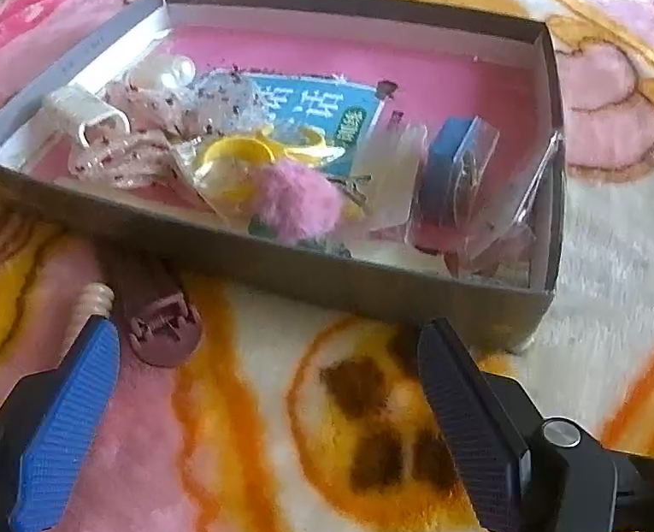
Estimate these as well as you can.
From the camera's viewpoint, is the surface at (203,53) closer in than the small blue case?
Answer: no
please estimate depth for the blue booklet
Report lengths in centimeters. Leave out the unit.
Answer: 29.3
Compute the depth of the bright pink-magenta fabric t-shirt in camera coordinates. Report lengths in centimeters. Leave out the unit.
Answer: not visible
How far does the surface at (652,185) sit from the surface at (217,439), in centimeters? Leave out the unit.
Answer: 26.1
